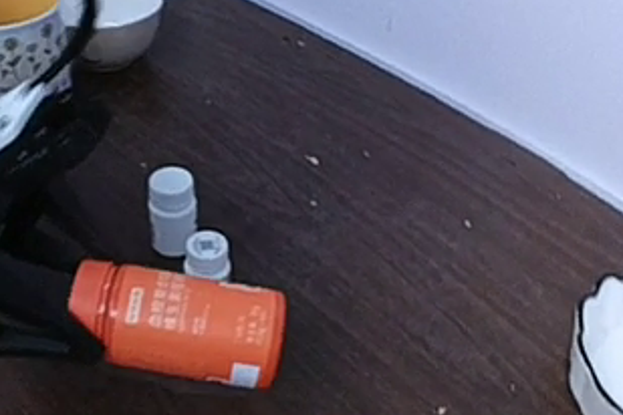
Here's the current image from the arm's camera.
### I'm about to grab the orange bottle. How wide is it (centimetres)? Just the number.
4.8

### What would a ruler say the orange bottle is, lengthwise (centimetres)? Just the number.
10.6

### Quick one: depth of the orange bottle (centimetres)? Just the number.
32.8

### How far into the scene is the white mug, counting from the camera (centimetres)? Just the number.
49.2

